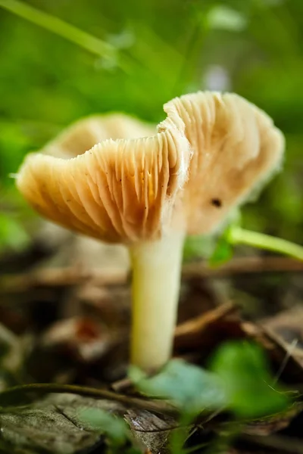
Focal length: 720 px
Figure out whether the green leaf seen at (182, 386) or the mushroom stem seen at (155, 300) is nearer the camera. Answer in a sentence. That would be the green leaf.
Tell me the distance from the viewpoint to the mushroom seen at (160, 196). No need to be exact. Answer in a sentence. The camera is 6 inches from the mushroom seen at (160, 196).
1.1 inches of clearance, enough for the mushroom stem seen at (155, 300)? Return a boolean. true
